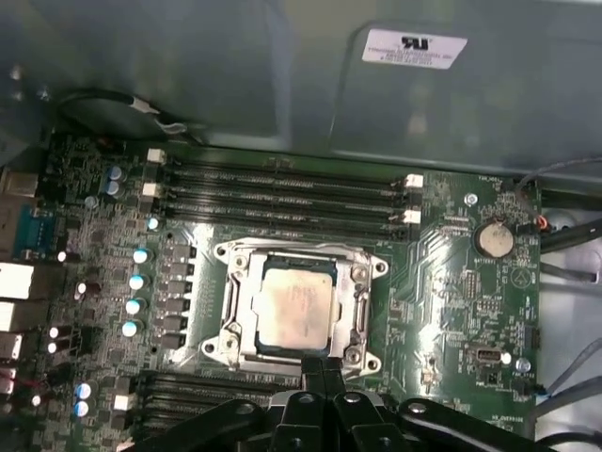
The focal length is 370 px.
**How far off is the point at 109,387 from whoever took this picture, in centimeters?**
Around 21.1 centimeters.

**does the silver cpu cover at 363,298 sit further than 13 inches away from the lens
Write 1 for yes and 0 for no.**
0

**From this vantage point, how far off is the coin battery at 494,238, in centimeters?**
Maybe 21.7 centimeters.

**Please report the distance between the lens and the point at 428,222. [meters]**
The depth is 0.224 meters.

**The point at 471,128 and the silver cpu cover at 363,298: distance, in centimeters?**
It comes to 10.5 centimeters.

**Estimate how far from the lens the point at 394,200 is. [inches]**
Roughly 8.7 inches from the viewpoint.

